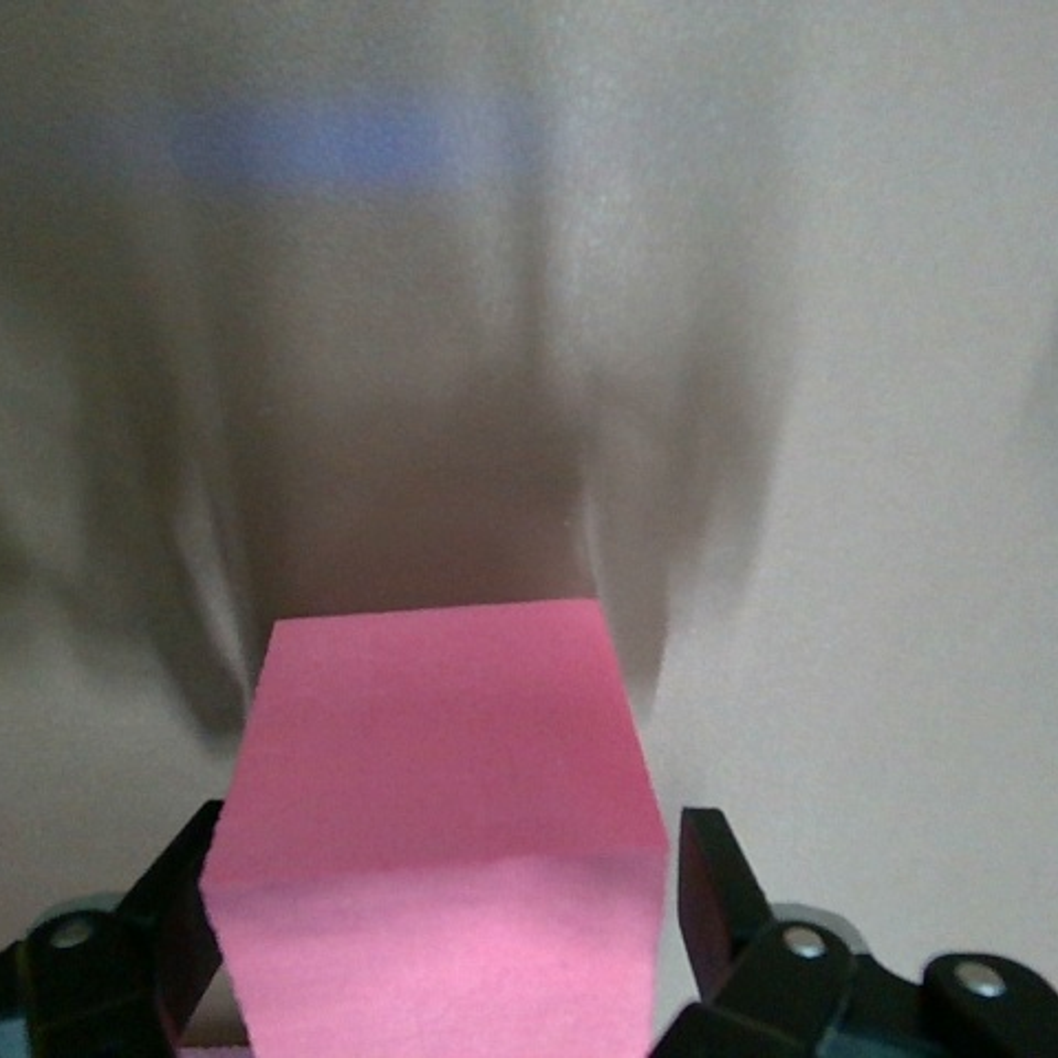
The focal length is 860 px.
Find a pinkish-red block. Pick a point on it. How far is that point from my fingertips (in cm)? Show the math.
Where the fingertips would meet: pixel (464, 861), depth ≈ 16.4 cm
Pinkish-red block: pixel (435, 869), depth ≈ 10.5 cm
Ahead = object depth - fingertip depth = 10.5 - 16.4 = -5.9 cm
Right of the fingertips ≈ 0.0 cm
Down from the fingertips ≈ -2.1 cm
Total distance = sqrt(ahead^2 + right^2 + down^2) = sqrt((-5.9)^2 + 0.0^2 + (-2.1)^2) = 6.3 cm
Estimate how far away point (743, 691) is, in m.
0.172
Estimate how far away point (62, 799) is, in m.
0.170
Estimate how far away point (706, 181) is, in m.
0.125
